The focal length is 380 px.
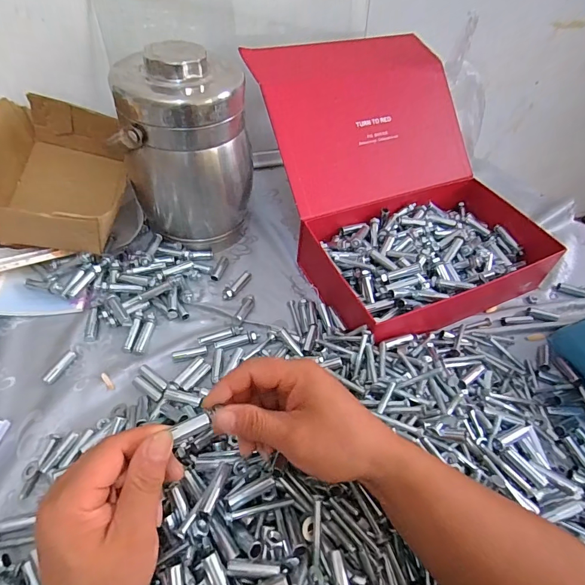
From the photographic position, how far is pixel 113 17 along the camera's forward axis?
0.49 m

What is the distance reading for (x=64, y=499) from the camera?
0.22 m

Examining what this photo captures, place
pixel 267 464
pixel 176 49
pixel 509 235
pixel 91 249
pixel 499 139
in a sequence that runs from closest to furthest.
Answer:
pixel 267 464, pixel 176 49, pixel 91 249, pixel 509 235, pixel 499 139

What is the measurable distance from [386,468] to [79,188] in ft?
1.78

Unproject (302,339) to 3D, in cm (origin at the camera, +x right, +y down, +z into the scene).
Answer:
(1.2, 5.5, 44.4)

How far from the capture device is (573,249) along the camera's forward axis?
0.61 metres

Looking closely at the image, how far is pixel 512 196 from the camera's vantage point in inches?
26.53

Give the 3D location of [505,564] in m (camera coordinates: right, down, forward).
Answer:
(0.138, 0.176, 0.245)

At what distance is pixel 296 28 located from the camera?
2.053 feet

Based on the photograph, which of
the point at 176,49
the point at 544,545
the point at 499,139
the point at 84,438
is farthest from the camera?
the point at 499,139

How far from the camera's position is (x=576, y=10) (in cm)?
83.9

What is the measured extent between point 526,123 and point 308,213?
35.32 inches

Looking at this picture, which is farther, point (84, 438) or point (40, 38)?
point (40, 38)

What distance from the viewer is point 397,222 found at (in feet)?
1.71

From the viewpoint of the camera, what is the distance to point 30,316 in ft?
1.51

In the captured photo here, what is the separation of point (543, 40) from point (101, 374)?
1.16 meters

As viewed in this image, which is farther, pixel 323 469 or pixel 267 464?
pixel 267 464

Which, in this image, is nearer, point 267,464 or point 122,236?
point 267,464

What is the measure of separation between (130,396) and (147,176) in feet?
0.85

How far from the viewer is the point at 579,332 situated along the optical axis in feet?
1.43

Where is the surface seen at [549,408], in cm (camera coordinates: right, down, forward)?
(28.6, 12.9, 42.2)

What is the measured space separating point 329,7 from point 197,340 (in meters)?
0.55

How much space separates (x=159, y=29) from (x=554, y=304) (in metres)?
0.70
